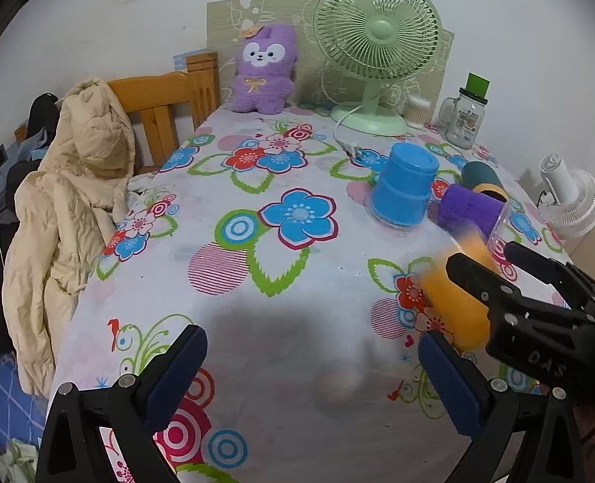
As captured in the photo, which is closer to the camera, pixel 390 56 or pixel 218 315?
pixel 218 315

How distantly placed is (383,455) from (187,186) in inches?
13.80

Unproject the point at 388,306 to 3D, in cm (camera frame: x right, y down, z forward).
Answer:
(7.7, 5.5, 20.3)

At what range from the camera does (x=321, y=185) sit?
0.318 metres

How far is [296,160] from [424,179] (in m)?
0.194

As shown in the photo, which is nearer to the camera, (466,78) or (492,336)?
(492,336)

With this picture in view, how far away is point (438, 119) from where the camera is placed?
0.559 m

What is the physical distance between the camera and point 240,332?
18.3 centimetres

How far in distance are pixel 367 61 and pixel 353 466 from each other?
1.653 feet

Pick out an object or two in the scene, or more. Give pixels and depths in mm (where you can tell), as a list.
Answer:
- orange cup (457, 291)
- small white fan (569, 201)
- beige jacket (67, 196)
- flowered table (241, 263): 229 mm

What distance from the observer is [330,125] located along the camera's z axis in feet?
1.548

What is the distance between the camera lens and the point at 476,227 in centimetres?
22.1

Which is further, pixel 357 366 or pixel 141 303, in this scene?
pixel 141 303

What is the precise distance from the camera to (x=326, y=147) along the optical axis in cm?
39.9

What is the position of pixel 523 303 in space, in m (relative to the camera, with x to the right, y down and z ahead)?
(0.109, 0.029, 0.085)

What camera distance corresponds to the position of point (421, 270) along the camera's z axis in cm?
23.1

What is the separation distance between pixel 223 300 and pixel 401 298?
0.154 meters

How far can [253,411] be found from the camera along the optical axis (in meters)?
0.142
